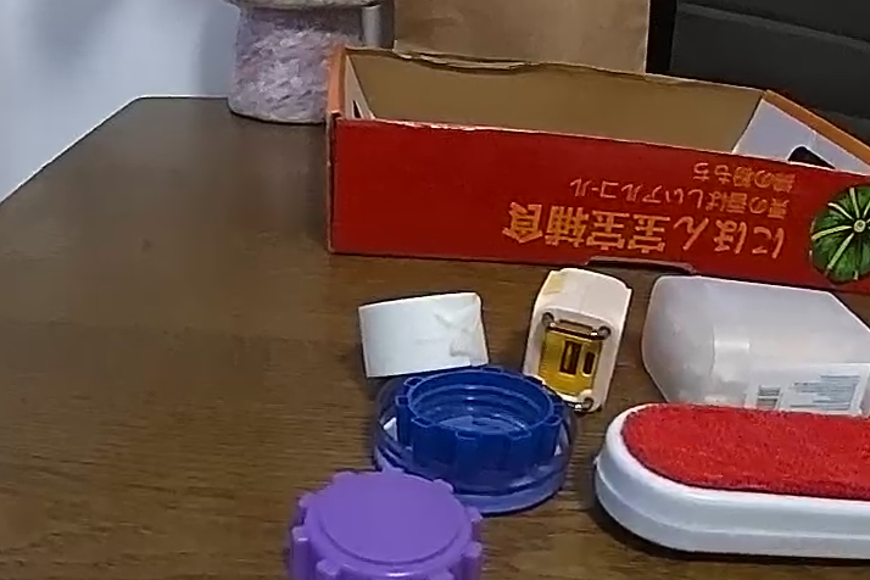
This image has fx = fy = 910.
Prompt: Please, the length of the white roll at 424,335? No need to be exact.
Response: Around 4 centimeters, longest side.

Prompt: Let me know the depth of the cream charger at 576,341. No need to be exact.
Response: Approximately 32 centimeters.

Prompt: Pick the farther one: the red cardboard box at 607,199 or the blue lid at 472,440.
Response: the red cardboard box

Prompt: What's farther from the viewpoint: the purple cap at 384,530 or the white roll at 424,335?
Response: The white roll is more distant.

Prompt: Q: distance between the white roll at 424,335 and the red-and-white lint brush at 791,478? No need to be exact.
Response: 13 centimeters

